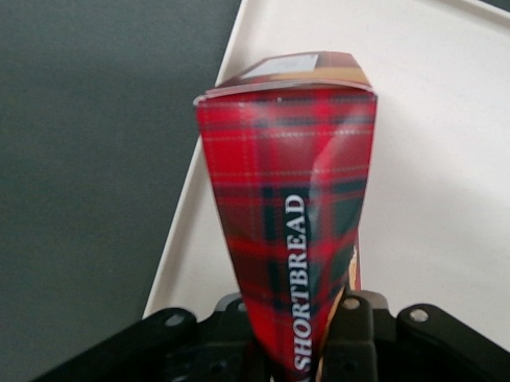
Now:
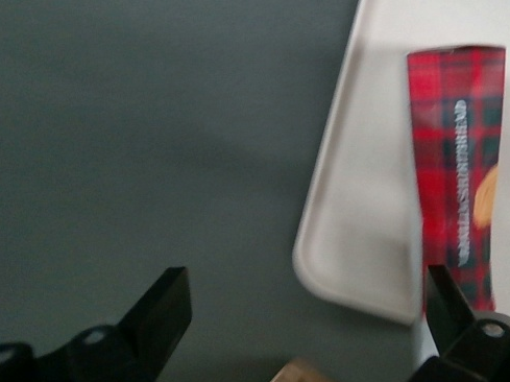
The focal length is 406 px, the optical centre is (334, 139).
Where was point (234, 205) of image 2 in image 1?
[62, 269]
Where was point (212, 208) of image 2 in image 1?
[29, 274]
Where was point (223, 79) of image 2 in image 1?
[57, 106]
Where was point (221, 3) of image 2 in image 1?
[61, 11]
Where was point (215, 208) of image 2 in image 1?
[34, 274]
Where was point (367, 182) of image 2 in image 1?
hidden
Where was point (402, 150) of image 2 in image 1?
hidden
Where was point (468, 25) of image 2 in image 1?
[359, 64]
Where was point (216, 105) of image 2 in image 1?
[45, 139]
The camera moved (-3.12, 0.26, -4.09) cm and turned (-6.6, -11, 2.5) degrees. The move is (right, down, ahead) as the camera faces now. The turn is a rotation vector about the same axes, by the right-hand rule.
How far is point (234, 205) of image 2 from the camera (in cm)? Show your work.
Match in image 1: (62, 269)
Lens distortion: small
With the camera's turn undone = (62, 269) rotated by (6.6, 11, -2.5) degrees = (173, 218)
Parallax in x = 173 − 234 = -61 px
Pixels from centre = 173 − 334 = -161 px
Depth = (focal length × move right − pixels from centre × move ahead) ÷ parallax = (406 × (-3.12) − (-161) × (-4.09)) ÷ (-61) = (-1266.72 − 658.49) ÷ (-61) = -1925.21 ÷ (-61) = 31.6 cm
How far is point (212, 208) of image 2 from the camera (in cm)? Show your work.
Match in image 1: (29, 274)
Lens distortion: small
With the camera's turn undone = (29, 274) rotated by (6.6, 11, -2.5) degrees = (148, 222)
Parallax in x = 148 − 212 = -64 px
Pixels from centre = 148 − 334 = -186 px
Depth = (focal length × move right − pixels from centre × move ahead) ÷ parallax = (406 × (-3.12) − (-186) × (-4.09)) ÷ (-64) = (-1266.72 − 760.74) ÷ (-64) = -2027.46 ÷ (-64) = 31.7 cm
